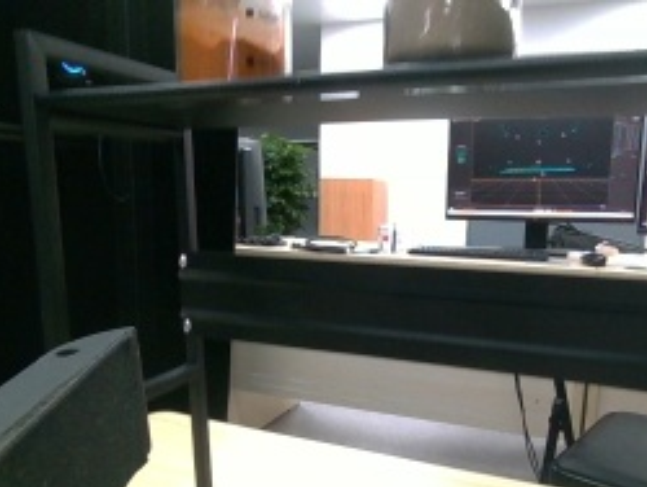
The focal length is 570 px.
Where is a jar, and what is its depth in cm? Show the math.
Location: (231, 32)
Endpoints: (177, 40), (288, 40)
Apparent span = 288 − 177 = 111 px
Actual span ≈ 5.4 cm
Distance from the camera = focal length × actual span / apparent span = 570 × 5.4 / 111 = 27.7 cm
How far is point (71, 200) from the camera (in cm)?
148.8
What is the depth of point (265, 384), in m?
1.952
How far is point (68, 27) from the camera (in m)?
1.452
